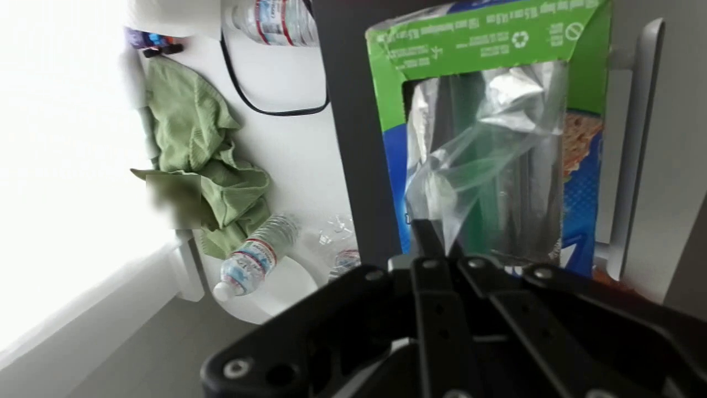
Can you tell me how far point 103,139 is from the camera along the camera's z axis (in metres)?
0.627

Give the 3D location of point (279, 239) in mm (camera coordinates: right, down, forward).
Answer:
(-125, 61, 659)

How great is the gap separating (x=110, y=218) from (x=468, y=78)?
647 mm

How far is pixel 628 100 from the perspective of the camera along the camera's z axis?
296mm

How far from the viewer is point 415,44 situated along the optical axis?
0.231 m

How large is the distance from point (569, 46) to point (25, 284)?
0.694 m

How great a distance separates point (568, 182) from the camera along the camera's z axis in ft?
0.779

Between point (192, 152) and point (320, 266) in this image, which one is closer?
point (192, 152)

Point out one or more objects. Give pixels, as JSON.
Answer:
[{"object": "bag", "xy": [469, 166]}]

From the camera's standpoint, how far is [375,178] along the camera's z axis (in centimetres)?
36.7

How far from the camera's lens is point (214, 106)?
62.8 cm

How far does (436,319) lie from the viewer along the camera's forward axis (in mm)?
93

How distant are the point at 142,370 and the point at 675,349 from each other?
3.447 feet

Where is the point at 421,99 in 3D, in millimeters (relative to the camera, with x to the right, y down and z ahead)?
(38, -59, 236)

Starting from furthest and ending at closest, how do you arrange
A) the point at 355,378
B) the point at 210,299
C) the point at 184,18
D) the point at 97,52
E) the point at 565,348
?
the point at 210,299 > the point at 97,52 > the point at 184,18 > the point at 355,378 > the point at 565,348

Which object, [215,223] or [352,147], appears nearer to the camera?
[352,147]

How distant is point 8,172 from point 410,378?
0.629 meters

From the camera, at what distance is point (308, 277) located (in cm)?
74.2
